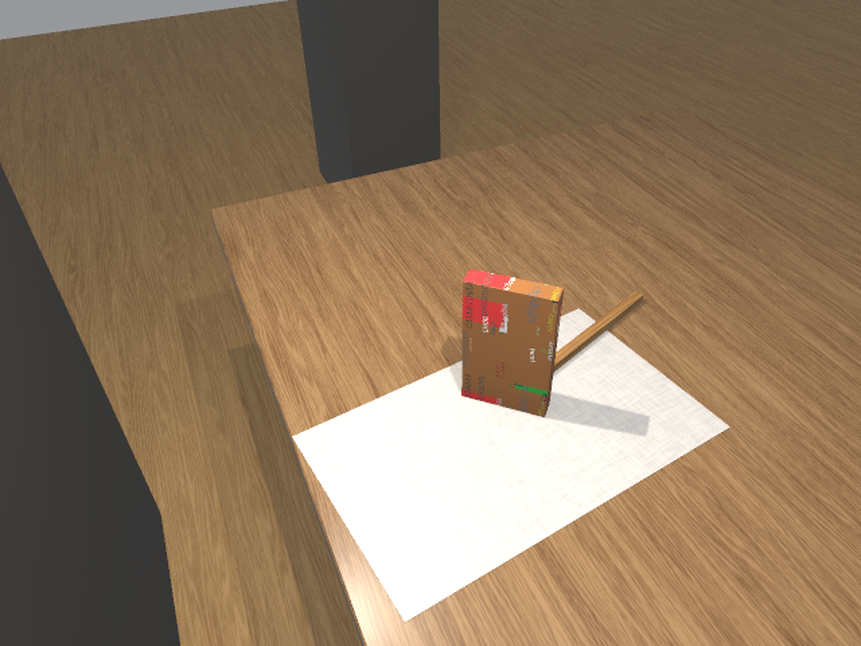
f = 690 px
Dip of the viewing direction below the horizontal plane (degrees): 40 degrees
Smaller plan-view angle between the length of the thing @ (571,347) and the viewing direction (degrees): 47 degrees
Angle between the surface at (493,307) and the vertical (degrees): 0 degrees
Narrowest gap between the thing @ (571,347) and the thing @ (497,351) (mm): 43 mm
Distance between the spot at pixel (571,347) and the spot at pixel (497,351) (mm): 147 mm
